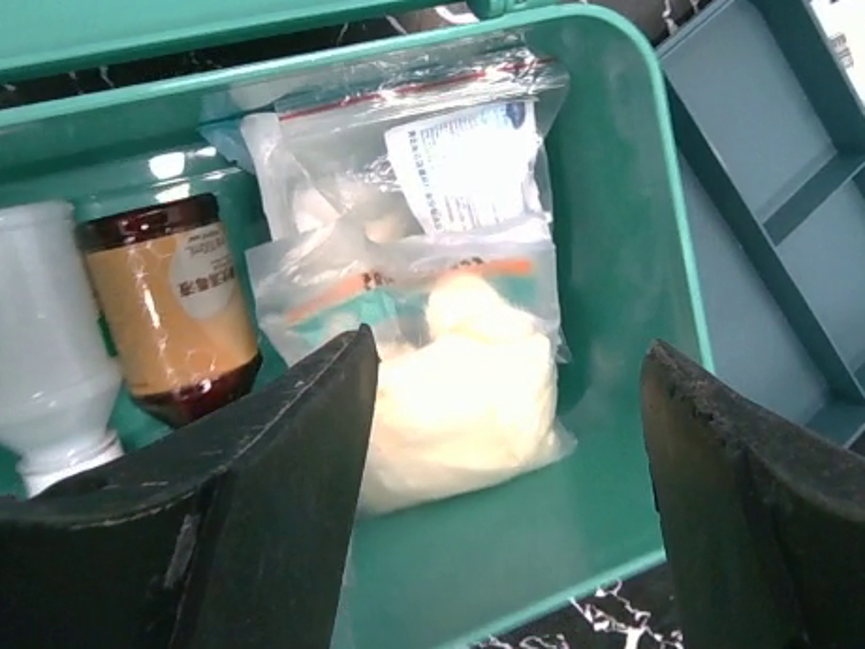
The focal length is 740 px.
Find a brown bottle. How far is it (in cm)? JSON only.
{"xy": [172, 309], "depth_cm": 23.2}
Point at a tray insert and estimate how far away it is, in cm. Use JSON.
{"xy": [809, 232], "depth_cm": 37.2}
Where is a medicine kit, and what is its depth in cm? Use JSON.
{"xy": [612, 175], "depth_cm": 22.7}
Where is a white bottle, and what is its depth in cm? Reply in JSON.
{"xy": [10, 316], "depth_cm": 21.8}
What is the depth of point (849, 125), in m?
0.355
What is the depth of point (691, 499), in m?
0.105
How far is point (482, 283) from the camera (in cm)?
23.1
